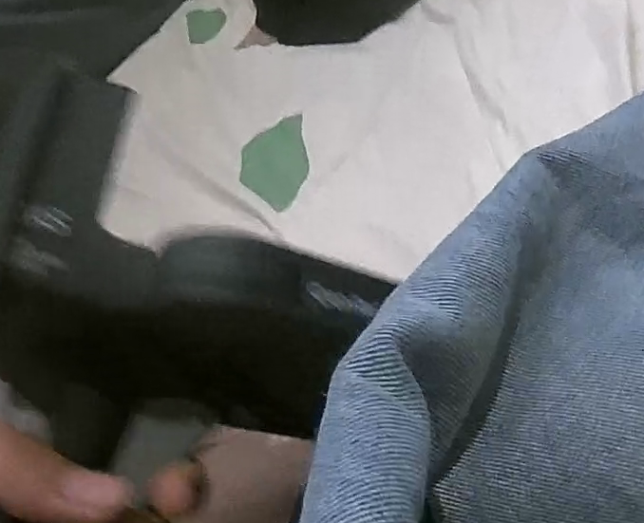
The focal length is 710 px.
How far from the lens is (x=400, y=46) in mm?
466

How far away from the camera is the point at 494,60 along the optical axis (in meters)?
0.421

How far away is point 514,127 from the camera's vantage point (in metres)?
0.380

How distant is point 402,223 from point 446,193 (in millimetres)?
29

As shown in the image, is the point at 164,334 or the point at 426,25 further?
the point at 426,25

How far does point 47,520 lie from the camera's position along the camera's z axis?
159 mm

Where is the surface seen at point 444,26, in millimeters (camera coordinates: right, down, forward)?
(80, -162, 458)

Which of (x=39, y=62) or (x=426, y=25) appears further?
(x=39, y=62)

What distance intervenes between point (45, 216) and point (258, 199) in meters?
0.255

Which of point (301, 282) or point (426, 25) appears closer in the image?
point (301, 282)

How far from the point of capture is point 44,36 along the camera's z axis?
1.777 ft

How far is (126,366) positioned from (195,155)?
313 mm

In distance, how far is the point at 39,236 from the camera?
0.528 ft

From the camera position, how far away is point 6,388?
0.178 meters

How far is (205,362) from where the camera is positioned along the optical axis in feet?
0.566

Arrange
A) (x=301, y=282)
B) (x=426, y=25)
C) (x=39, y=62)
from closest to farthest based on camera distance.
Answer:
(x=301, y=282) < (x=426, y=25) < (x=39, y=62)

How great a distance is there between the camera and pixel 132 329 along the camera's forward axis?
165 mm

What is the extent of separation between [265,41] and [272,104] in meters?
0.091

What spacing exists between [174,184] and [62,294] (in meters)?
0.312

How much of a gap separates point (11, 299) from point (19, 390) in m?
0.035

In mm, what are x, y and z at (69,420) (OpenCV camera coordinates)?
(-69, 41, 179)

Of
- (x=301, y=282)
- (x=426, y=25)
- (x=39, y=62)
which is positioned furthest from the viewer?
(x=39, y=62)

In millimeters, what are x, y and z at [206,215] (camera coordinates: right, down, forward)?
(-70, -28, 428)
